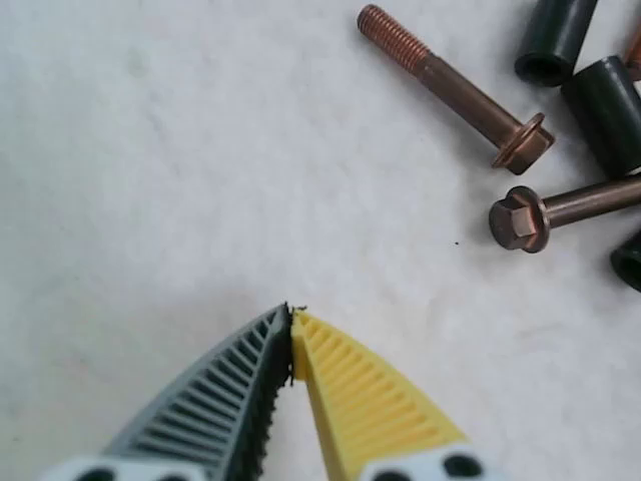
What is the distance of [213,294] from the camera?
154 mm

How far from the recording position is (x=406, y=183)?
0.512ft

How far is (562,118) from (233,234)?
0.393ft

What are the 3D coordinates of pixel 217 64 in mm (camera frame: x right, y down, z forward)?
(-40, -68, 173)

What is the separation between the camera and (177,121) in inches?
6.70

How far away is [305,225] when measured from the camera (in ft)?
0.515

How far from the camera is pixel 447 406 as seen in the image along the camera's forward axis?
14.1cm

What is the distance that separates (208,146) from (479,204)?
9.7 cm

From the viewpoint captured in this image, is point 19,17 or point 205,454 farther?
point 19,17

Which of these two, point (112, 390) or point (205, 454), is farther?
point (112, 390)

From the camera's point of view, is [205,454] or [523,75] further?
[523,75]

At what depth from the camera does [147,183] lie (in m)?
0.166

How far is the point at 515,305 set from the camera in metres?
0.145

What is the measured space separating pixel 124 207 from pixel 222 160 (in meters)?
0.040

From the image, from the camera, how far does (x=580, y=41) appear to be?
14.6 centimetres

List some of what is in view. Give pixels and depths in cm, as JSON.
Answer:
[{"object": "full-length bolt", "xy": [456, 87], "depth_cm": 14.8}]

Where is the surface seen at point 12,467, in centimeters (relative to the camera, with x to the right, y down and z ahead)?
(-10.3, 7.4, 14.8)

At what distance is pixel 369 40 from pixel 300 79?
2.8 cm
